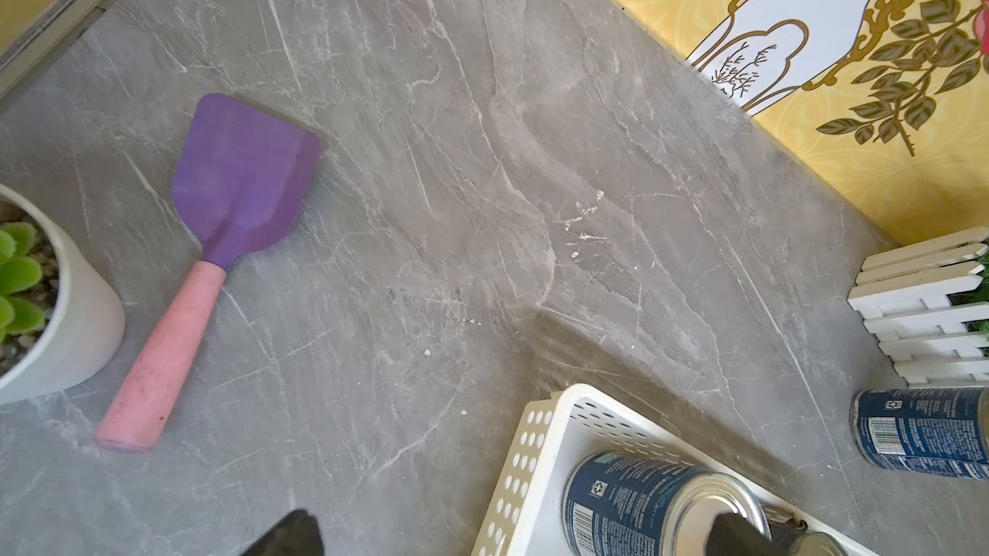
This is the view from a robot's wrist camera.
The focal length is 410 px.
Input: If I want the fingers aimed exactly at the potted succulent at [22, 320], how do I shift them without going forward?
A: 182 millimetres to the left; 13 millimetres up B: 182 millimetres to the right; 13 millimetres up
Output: A: 182 millimetres to the left; 13 millimetres up
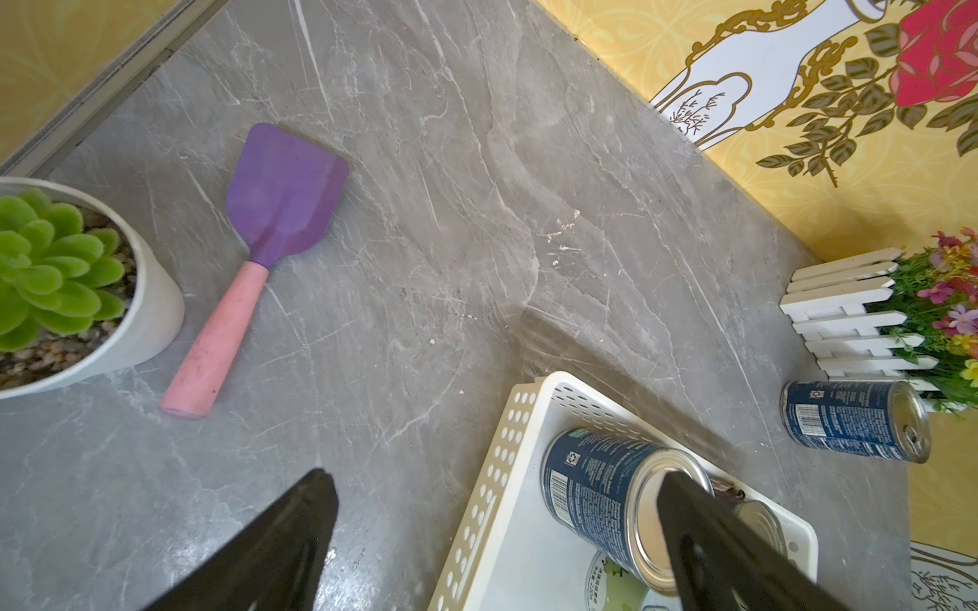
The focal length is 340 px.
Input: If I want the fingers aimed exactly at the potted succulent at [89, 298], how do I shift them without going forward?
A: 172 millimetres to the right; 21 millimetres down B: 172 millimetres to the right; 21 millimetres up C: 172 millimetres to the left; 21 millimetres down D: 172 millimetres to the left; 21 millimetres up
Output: D: 172 millimetres to the left; 21 millimetres up
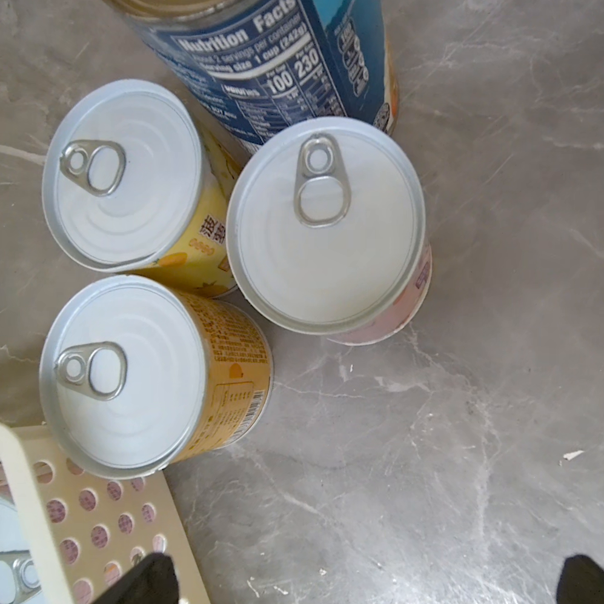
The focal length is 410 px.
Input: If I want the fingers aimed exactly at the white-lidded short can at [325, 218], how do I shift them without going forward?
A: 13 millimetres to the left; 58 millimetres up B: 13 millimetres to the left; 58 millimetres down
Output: A: 13 millimetres to the left; 58 millimetres up
